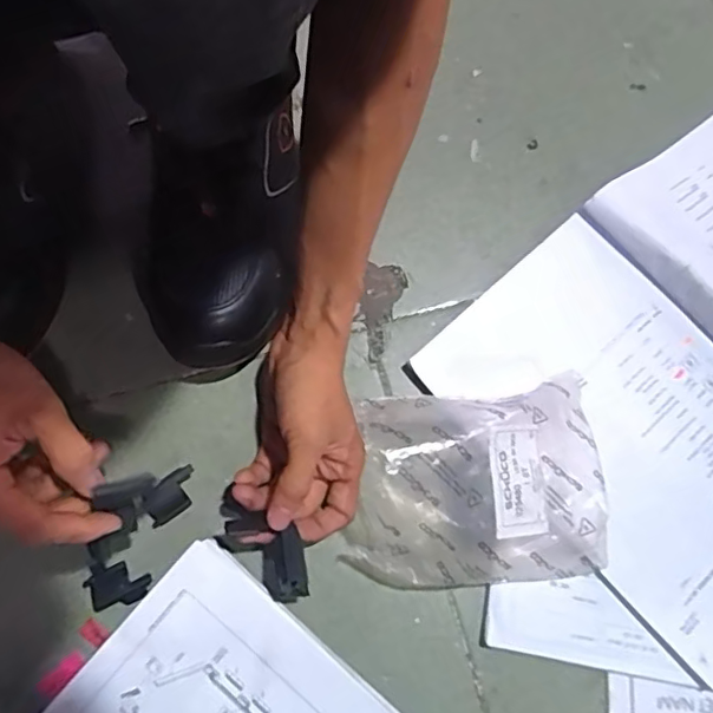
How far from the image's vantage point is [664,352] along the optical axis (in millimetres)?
487

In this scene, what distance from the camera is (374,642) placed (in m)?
0.44

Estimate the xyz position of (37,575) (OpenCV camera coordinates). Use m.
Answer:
(-0.210, 0.144, 0.439)

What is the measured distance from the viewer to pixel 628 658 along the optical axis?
43.0 cm

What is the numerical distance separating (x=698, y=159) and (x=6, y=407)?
53.3 cm

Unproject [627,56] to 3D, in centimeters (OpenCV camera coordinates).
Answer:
(23.4, -26.0, 57.7)

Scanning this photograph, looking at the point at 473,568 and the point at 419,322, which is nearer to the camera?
the point at 473,568

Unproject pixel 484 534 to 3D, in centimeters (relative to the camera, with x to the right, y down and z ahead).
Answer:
(7.7, 10.7, 40.4)

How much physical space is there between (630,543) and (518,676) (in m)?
0.11

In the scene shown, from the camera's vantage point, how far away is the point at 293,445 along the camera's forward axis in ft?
1.34

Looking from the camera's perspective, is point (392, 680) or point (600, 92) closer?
point (392, 680)

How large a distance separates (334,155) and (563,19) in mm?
346

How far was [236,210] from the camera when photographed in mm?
438

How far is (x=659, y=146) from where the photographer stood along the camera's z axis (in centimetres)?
55.4

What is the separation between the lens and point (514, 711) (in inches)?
16.76

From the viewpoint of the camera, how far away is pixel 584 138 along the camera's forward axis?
0.56 metres

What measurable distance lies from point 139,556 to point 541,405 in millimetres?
285

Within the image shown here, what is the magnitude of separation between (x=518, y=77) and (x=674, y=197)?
0.17m

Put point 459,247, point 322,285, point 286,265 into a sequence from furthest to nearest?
point 459,247 > point 286,265 > point 322,285

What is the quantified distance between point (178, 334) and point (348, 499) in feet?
0.52

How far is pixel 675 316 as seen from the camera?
495 mm

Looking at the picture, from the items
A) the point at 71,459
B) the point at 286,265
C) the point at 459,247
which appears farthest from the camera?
the point at 459,247

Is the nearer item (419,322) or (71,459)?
(71,459)
